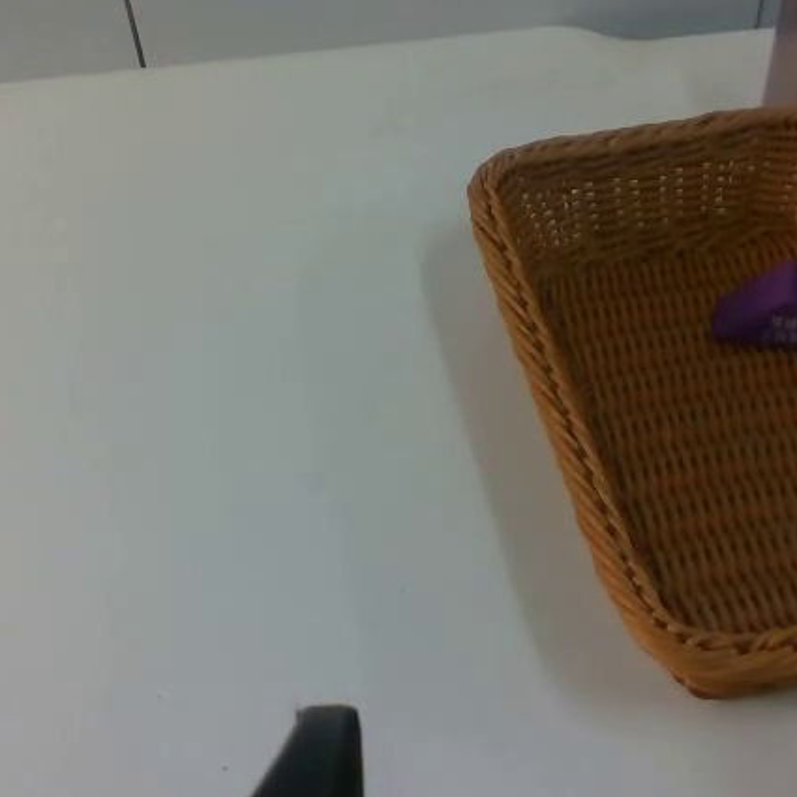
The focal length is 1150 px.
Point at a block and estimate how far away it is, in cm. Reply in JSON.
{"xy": [781, 312], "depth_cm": 53.4}
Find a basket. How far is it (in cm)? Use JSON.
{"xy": [571, 464], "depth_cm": 44.5}
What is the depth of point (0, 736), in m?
0.45
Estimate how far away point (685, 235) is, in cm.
60.4
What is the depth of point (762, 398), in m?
0.53
